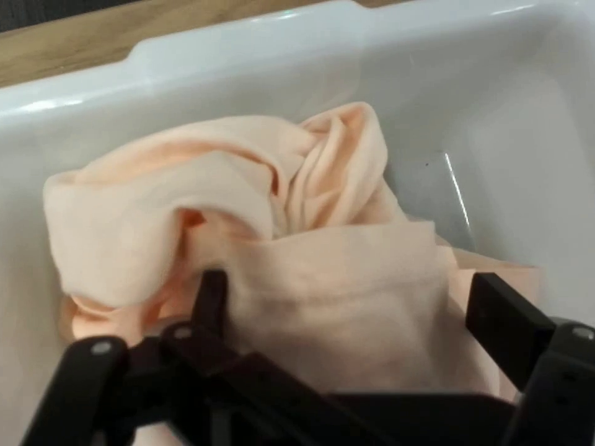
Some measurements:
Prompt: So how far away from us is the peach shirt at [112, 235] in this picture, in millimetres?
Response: Close to 139 millimetres.

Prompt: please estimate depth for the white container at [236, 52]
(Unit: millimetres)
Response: Roughly 140 millimetres from the viewpoint.

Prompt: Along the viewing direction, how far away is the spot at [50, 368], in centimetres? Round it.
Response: I'd estimate 19 centimetres.

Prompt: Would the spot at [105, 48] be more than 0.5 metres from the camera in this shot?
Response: no

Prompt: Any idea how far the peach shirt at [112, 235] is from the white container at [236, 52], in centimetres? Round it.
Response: They're about 7 centimetres apart.

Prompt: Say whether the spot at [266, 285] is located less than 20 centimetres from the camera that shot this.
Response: yes

